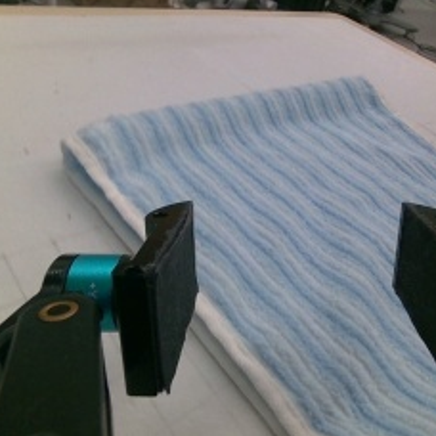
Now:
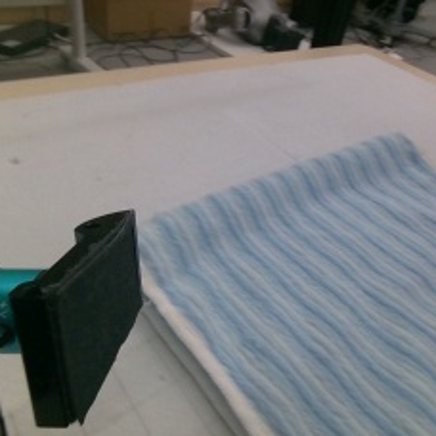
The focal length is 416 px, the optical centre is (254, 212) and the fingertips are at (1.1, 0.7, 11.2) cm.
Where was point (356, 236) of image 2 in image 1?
[310, 158]
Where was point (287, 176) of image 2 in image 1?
[247, 100]
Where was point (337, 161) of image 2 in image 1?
[298, 94]
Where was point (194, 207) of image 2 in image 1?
[151, 114]
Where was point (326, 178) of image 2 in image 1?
[285, 108]
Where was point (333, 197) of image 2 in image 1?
[291, 126]
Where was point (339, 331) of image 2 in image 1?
[284, 230]
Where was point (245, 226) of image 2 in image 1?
[201, 138]
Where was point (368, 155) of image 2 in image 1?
[328, 93]
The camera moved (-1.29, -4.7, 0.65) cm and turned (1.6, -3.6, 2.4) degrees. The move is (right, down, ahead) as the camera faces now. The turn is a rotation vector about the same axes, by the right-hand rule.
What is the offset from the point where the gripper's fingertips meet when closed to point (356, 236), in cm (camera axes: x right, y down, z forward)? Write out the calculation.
Match in image 1: (310, 158)
Lens distortion: small
With the camera's turn undone = (310, 158) rotated by (-1.6, 3.6, -2.4) degrees = (335, 166)
Parallax in y = 166 - 236 = -70 px
Pixels from centre = 166 - 212 = -46 px
Depth = (focal length * move down - pixels from centre * move ahead) / parallax = (416 * (-4.7) - (-46) * 0.65) / (-70) = (-1955.2 - (-29.9)) / (-70) = -1925.3 / (-70) = 27.5 cm
Right of the camera = (x - centre x) * depth / focal length = (356 - 254) * 27.5 / 416 = 6.7 cm
Down from the camera = (y - centre y) * depth / focal length = (236 - 212) * 27.5 / 416 = 1.6 cm
Offset = (right, down, depth) - fingertips = (6.7, 1.6, 27.5) - (1.1, 0.7, 11.2) = (5.6, 0.9, 16.3) cm
If I closed now, would that point be between the fingertips? no
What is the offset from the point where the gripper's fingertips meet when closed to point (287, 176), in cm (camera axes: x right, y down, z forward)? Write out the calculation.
Match in image 1: (247, 100)
Lens distortion: small
With the camera's turn undone = (247, 100) rotated by (-1.6, 3.6, -2.4) degrees = (269, 112)
Parallax in y = 112 - 176 = -64 px
Pixels from centre = 112 - 212 = -100 px
Depth = (focal length * move down - pixels from centre * move ahead) / parallax = (416 * (-4.7) - (-100) * 0.65) / (-64) = (-1955.2 - (-65)) / (-64) = -1890.2 / (-64) = 29.5 cm
Right of the camera = (x - centre x) * depth / focal length = (287 - 254) * 29.5 / 416 = 2.3 cm
Down from the camera = (y - centre y) * depth / focal length = (176 - 212) * 29.5 / 416 = -2.6 cm
Offset = (right, down, depth) - fingertips = (2.3, -2.6, 29.5) - (1.1, 0.7, 11.2) = (1.2, -3.3, 18.3) cm
If I closed now, would that point be between the fingertips? no
